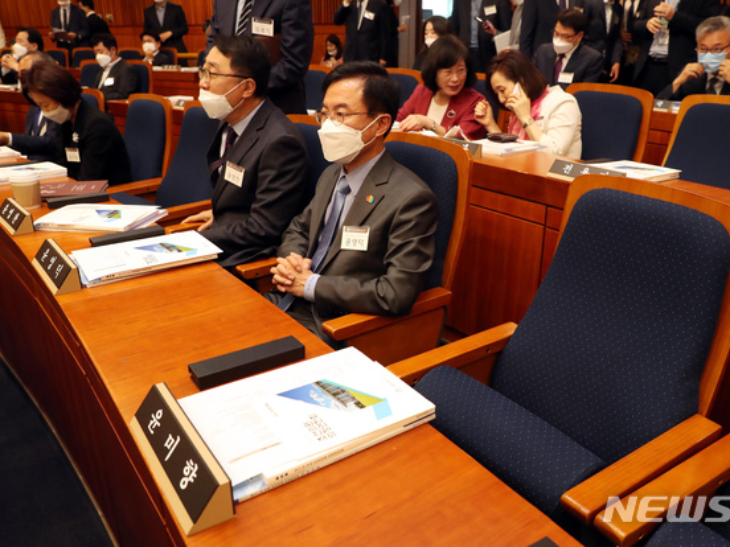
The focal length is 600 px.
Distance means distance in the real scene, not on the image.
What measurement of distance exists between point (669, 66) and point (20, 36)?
6.94m

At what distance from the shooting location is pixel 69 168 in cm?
316

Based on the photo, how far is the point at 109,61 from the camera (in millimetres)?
6132

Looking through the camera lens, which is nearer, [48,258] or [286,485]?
[286,485]

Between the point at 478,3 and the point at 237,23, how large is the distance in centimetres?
397

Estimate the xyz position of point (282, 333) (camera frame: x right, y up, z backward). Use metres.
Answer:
(-0.17, -0.12, -1.23)

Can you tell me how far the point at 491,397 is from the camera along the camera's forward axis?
3.84ft

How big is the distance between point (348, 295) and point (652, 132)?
8.80 ft

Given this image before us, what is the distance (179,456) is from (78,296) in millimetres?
763

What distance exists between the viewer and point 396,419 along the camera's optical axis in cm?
92

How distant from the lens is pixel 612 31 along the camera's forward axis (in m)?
4.94

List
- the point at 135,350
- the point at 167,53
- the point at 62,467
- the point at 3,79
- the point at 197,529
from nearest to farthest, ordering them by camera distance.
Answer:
the point at 197,529
the point at 135,350
the point at 62,467
the point at 3,79
the point at 167,53

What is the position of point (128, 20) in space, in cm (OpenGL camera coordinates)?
(-449, 483, -1155)

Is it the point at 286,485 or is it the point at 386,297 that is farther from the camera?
the point at 386,297

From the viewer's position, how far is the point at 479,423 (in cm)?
112

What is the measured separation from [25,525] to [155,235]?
888 millimetres

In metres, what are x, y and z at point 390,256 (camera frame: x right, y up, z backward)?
(0.07, 0.04, -1.56)

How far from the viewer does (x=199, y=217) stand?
2304 mm

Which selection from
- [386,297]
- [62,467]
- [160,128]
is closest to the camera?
[386,297]

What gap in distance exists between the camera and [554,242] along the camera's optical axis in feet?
6.65

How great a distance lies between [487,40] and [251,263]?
16.2 feet

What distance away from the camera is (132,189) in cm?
284

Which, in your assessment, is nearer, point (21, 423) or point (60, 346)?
point (60, 346)
